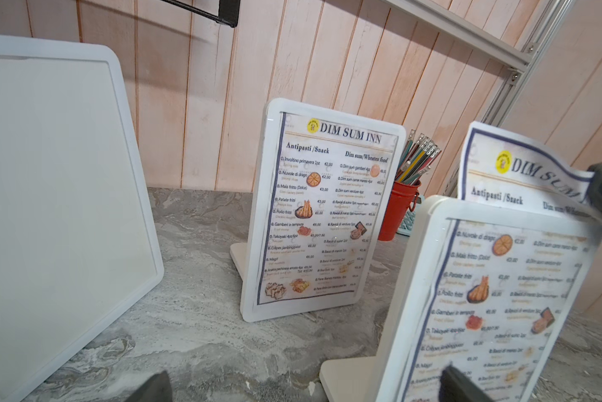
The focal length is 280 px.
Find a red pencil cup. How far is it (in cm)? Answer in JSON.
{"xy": [405, 194], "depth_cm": 49.0}
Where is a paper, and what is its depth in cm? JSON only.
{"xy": [514, 173], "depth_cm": 17.1}
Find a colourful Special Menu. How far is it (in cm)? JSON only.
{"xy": [332, 168], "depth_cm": 27.3}
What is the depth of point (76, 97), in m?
0.21
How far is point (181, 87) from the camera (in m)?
0.44
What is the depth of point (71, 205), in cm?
21.6
